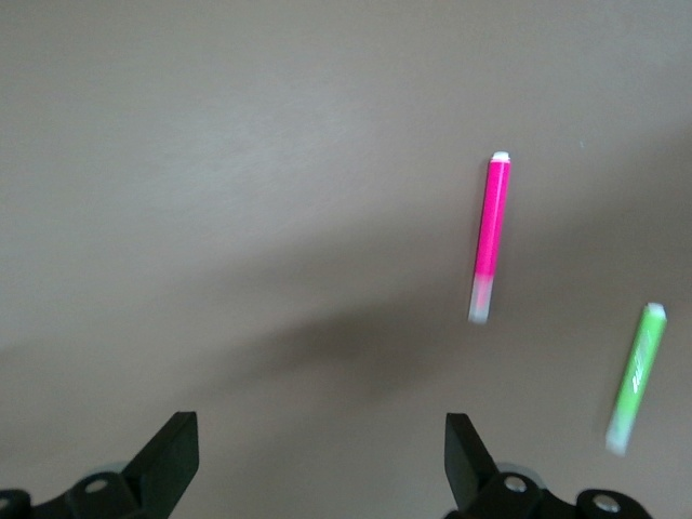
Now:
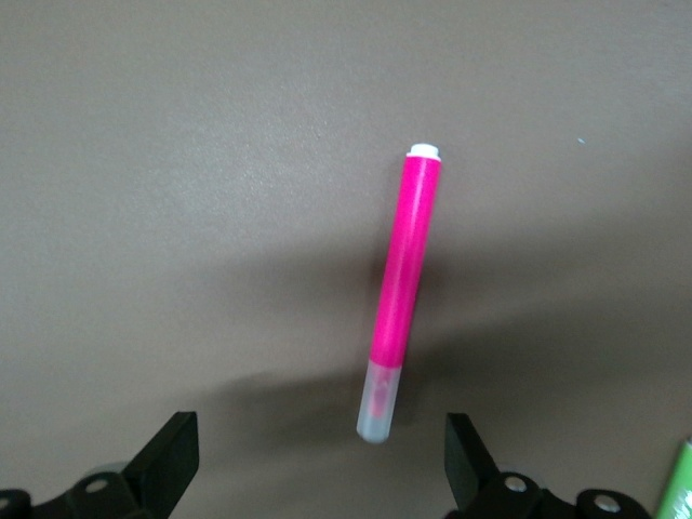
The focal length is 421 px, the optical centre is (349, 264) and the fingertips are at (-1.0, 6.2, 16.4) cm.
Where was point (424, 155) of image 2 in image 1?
[502, 160]
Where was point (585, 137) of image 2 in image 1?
[586, 141]
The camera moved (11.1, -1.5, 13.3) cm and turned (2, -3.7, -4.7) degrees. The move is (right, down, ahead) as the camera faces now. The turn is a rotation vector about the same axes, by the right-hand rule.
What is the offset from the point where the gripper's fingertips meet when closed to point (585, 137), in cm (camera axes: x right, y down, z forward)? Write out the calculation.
Match in image 1: (586, 141)
Lens distortion: too large to triangulate
Estimated depth ≈ 17.8 cm
Right of the camera = (x − centre x) × depth / focal length = (585 − 349) × 17.8 / 421 = 10.0 cm
Down from the camera = (y − centre y) × depth / focal length = (137 − 264) × 17.8 / 421 = -5.4 cm
From the fingertips = (right, down, depth) − fingertips = (10.0, -5.4, 17.8) − (-1.0, 6.2, 16.4) = (11.0, -11.6, 1.4) cm
Between the fingers? no
